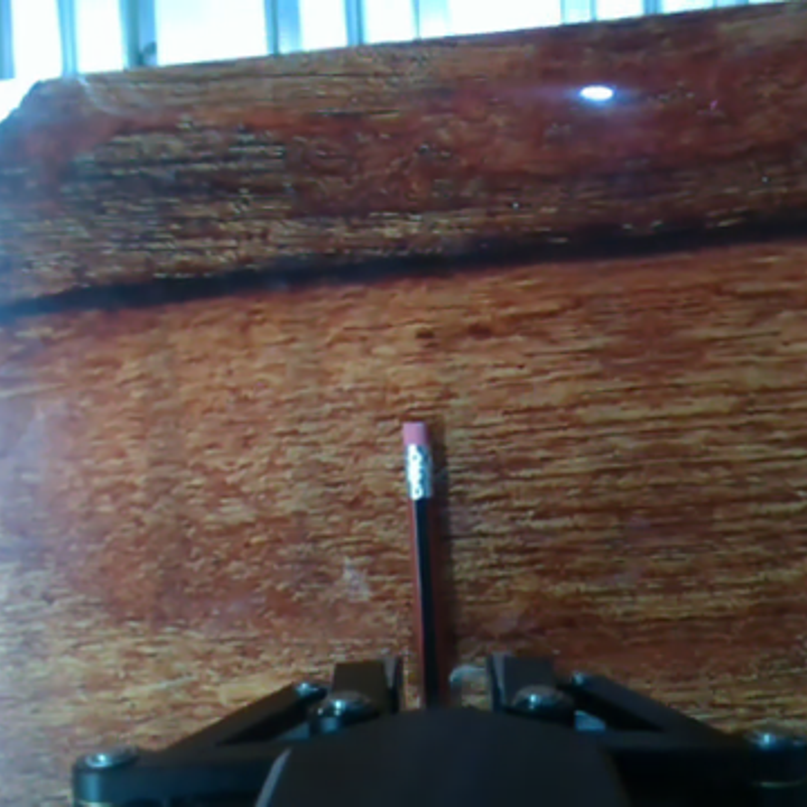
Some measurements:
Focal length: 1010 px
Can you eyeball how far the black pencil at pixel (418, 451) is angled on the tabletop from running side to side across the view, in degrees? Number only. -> 87
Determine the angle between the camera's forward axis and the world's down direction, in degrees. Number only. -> 6
